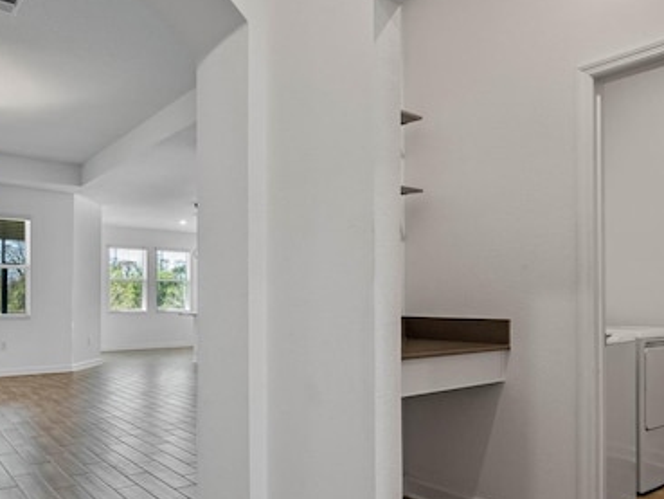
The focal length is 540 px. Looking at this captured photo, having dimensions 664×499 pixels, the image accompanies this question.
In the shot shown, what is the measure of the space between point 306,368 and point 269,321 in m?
0.28

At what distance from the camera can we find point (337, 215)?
1.89 m

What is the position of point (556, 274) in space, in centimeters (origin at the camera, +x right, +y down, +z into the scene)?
(97, 12, 252)

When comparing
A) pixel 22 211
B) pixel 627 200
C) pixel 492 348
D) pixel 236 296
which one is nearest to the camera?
pixel 236 296

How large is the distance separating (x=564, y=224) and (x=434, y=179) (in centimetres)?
74

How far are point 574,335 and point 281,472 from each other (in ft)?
4.54

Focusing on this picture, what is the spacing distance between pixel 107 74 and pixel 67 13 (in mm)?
1012

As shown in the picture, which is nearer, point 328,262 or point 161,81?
point 328,262

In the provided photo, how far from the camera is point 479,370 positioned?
2499mm

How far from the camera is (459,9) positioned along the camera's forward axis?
3038 mm

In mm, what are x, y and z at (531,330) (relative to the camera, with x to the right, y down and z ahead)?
(899, 384, 2585)

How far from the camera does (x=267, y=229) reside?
2149 millimetres

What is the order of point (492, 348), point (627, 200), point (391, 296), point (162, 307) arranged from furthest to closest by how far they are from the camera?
point (162, 307), point (627, 200), point (492, 348), point (391, 296)

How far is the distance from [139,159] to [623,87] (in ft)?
15.4

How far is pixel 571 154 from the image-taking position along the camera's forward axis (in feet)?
8.20

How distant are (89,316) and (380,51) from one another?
25.8ft

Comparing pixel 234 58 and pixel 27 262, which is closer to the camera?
pixel 234 58

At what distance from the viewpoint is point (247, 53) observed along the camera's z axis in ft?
7.20

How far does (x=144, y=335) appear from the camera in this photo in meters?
11.2

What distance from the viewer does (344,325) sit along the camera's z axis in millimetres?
1825

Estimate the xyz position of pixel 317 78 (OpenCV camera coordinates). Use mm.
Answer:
(-64, -605, 2005)

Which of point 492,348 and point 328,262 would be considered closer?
point 328,262

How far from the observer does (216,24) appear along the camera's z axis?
2.29 metres
